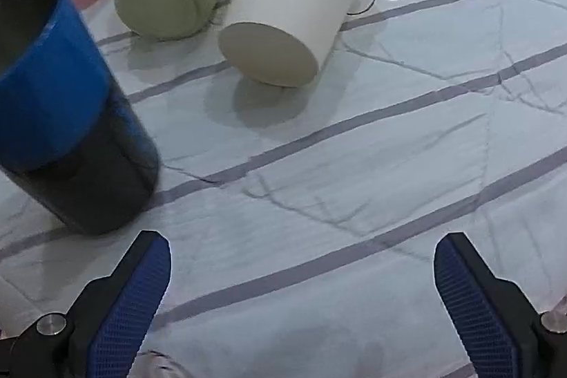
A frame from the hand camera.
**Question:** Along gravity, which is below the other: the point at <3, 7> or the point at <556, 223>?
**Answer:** the point at <556, 223>

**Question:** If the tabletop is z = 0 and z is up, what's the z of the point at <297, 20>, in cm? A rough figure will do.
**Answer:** around 4 cm

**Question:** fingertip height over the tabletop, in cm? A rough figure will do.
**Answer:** around 5 cm

